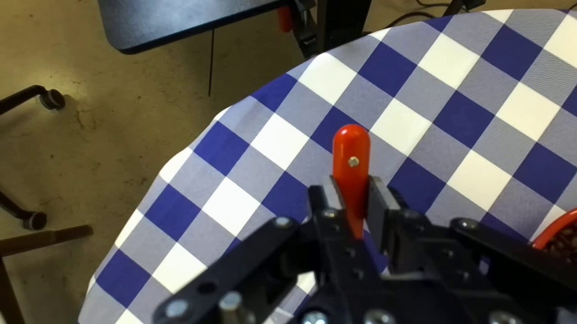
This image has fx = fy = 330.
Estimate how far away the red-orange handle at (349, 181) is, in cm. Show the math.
True size ≈ 1.6 cm
Opposite edges: (336, 181), (367, 181)
Size in the image = 367 − 336 = 31 px
Depth = focal length × true size / size in the image = 330 × 1.6 / 31 = 17.0 cm
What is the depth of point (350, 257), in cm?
9.5
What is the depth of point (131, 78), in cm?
116.4
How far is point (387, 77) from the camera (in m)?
0.330
